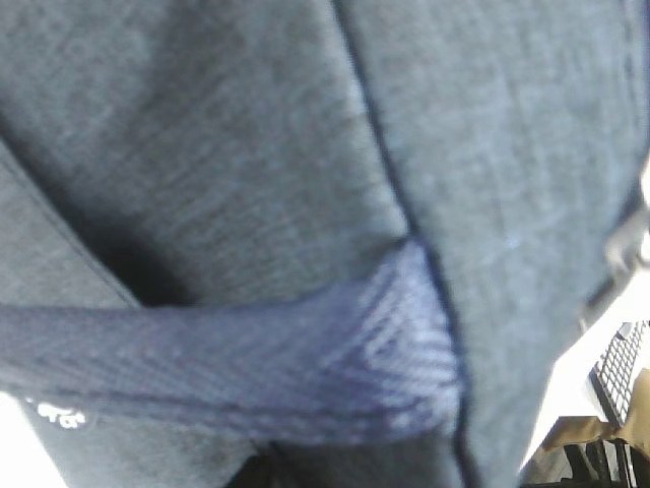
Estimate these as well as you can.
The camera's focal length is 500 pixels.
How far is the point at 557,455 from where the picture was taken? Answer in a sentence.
The camera is separated from the point at 557,455 by 100.1 cm.
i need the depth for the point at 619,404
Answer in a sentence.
Seen from the camera, the point at 619,404 lies at a depth of 64.5 cm.
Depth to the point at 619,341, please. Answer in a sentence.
Relative to the camera, the point at 619,341 sits at a depth of 66.9 cm.
